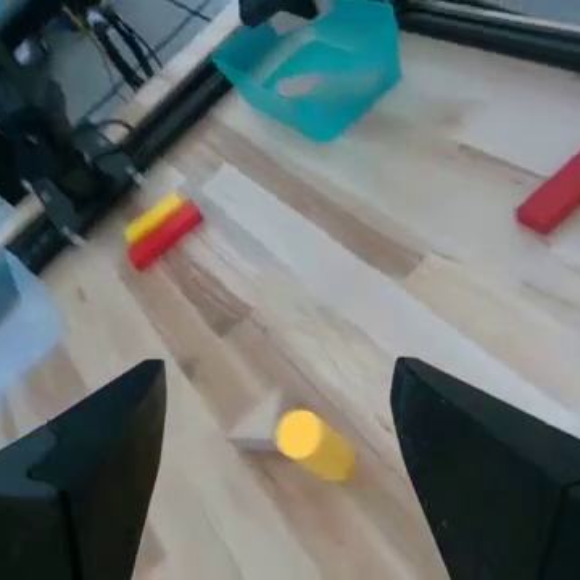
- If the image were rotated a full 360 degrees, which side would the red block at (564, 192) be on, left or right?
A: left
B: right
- B
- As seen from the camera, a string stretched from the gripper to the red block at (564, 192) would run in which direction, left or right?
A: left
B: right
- B
